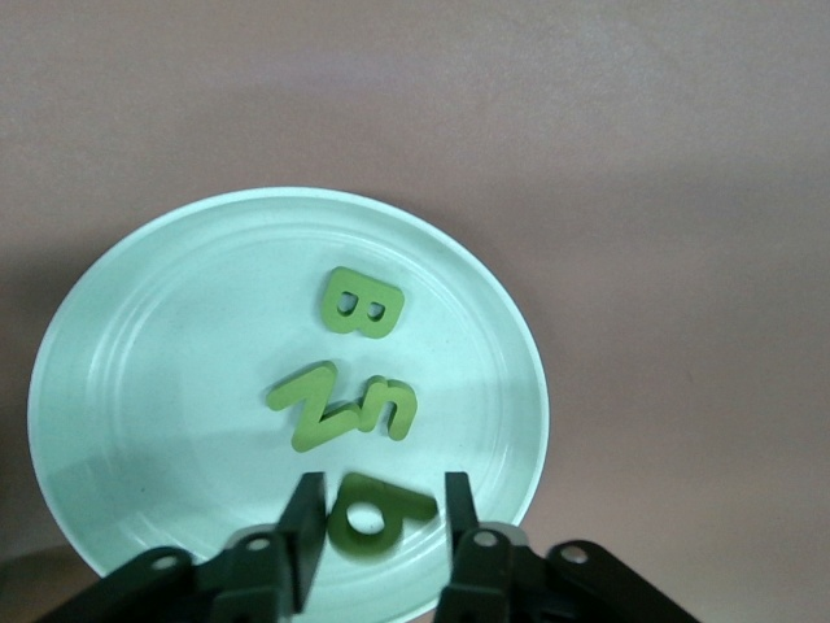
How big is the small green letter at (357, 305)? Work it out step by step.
True span ≈ 3.1 cm
Opposite edges: (324, 293), (397, 320)
Apparent span = √((397 − 324)² + (320 − 293)²) = 78 px
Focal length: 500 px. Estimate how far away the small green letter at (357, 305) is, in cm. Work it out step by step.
Depth = focal length × true span / apparent span = 500 × 3.1 / 78 = 19.9 cm
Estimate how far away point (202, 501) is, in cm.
22.5
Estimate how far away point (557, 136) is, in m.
0.207
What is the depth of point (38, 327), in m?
0.201
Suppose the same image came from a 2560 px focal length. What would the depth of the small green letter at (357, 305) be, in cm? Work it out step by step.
Depth = focal length × true span / apparent span = 2560 × 3.1 / 78 = 101.7 cm
